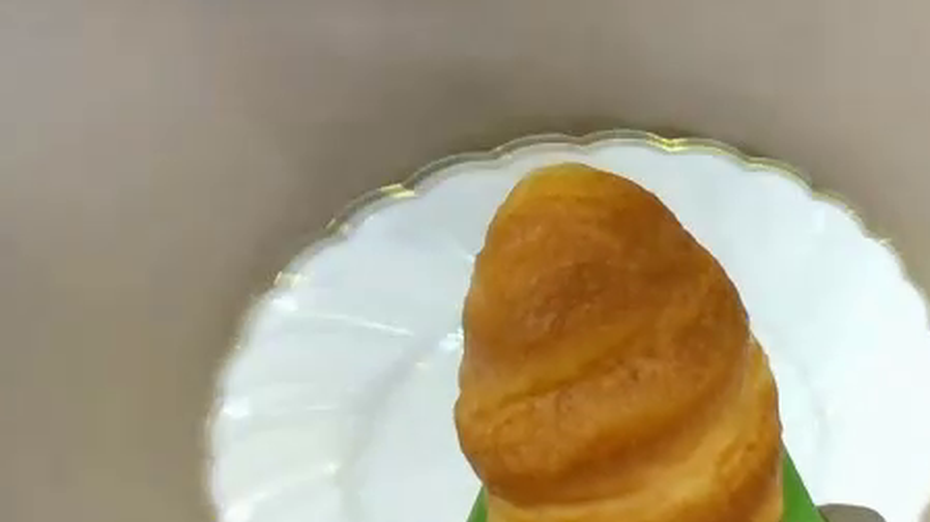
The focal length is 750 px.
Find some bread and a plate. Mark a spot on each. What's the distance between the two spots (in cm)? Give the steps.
Bread: pixel (618, 429), depth ~ 9.6 cm
Plate: pixel (338, 467), depth ~ 19.5 cm
Difference in the image plane ~ 7.9 cm
Depth difference = 19.5 - 9.6 = 9.9 cm
Straight-line distance = sqrt(difference in the image plane**2 + depth difference**2) = sqrt(7.9**2 + 9.9**2) = 12.7 cm
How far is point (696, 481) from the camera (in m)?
0.10
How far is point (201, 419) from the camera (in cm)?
19.2
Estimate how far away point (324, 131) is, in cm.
16.6
